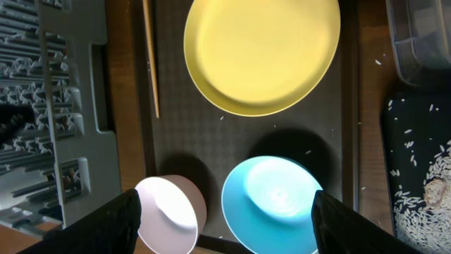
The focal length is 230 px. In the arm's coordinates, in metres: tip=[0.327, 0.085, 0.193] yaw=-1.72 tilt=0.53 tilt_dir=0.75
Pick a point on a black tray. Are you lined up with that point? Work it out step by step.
Black tray: pixel (198, 144)
Going straight down, the gripper lands at: (293, 139)
Offset right in the image ≈ -0.133 m
Offset up in the image ≈ -0.018 m
Image right, in the arm's axes = (cos(yaw), sin(yaw)) = (cos(-1.72), sin(-1.72)) = (-0.149, -0.989)
Image up, in the arm's axes = (-sin(yaw), cos(yaw)) = (0.989, -0.149)
Move = offset right * image right + offset up * image up = -0.133 * (-0.149, -0.989) + (-0.018) * (0.989, -0.149) = (0.002, 0.134) m
New position = tip + move = (0.327, 0.085) + (0.002, 0.134) = (0.329, 0.219) m
Distance to move = sqrt(0.002^2 + 0.134^2) = 0.134 m
Lined up (within 0.02 m)? 0.134 >= 0.02, so no
